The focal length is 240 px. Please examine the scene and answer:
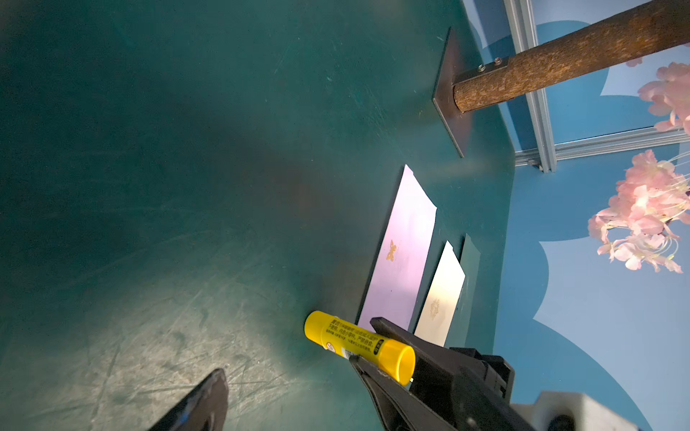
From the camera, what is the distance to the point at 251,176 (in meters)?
0.179

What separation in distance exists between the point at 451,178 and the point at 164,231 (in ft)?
1.372

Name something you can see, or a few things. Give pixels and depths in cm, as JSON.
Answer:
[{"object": "glue stick", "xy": [355, 341], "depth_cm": 18.3}]

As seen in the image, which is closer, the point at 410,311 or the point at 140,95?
the point at 140,95

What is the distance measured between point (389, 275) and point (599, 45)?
14.99 inches

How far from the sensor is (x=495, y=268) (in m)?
0.637

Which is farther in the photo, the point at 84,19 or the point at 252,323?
the point at 252,323

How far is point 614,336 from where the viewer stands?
1.868ft

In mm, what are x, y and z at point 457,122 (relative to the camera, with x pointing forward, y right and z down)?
(426, 206, -178)

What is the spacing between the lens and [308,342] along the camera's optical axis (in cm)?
22.2

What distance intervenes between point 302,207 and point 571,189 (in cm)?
85.1

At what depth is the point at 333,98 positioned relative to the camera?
9.06 inches

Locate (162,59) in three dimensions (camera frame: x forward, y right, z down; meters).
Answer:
(0.140, -0.104, -0.093)

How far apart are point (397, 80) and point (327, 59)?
0.117 metres

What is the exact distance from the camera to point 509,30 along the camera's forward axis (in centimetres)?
49.0

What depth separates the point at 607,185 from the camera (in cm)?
65.3

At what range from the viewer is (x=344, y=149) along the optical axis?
242 millimetres

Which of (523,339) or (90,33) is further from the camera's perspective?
(523,339)
